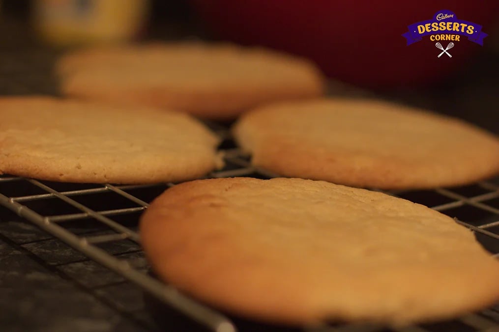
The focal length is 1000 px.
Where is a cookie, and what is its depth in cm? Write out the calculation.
Location: (189, 76)
Edge pixels: (57, 70), (321, 80)
Apparent span = sqrt((321 - 57)^2 + (80 - 70)^2) = 264 px
Real span ≈ 8.5 cm
Distance = focal length * real span / apparent span = 1000 * 8.5 / 264 = 32.2 cm
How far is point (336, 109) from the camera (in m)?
0.304
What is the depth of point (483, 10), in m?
0.337
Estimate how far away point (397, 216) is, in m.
0.227
